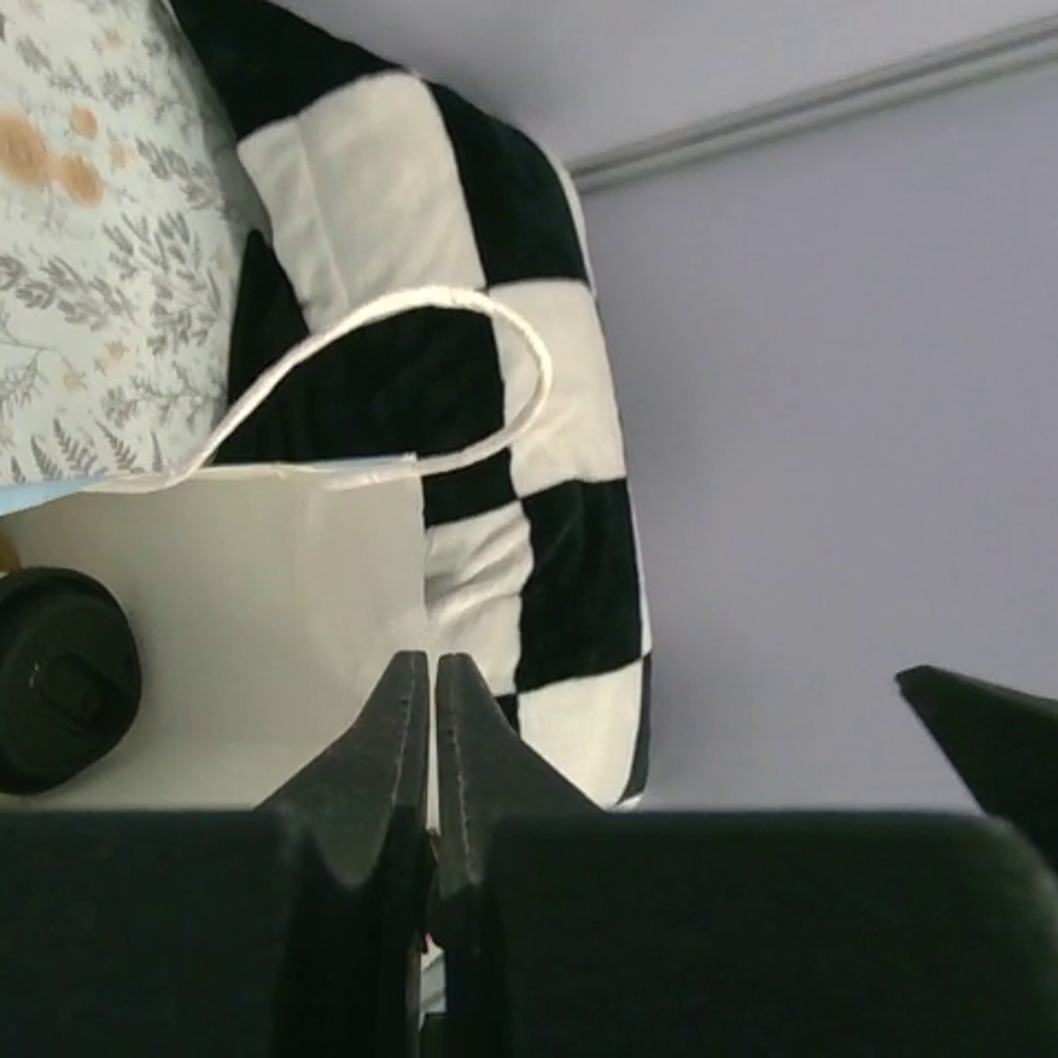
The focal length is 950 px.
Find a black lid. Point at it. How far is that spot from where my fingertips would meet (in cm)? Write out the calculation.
Where the fingertips would meet: at (438, 659), depth ≈ 14.9 cm
Black lid: at (40, 671), depth ≈ 35.3 cm
Ahead = object depth - fingertip depth = 35.3 - 14.9 = 20.4 cm
Right of the fingertips ≈ -15.1 cm
Down from the fingertips ≈ 3.1 cm
Distance = sqrt(ahead^2 + right^2 + down^2) = sqrt(20.4^2 + (-15.1)^2 + 3.1^2) = 25.6 cm
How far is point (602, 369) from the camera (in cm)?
73.1
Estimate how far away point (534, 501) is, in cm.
66.5
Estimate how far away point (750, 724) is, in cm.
87.9
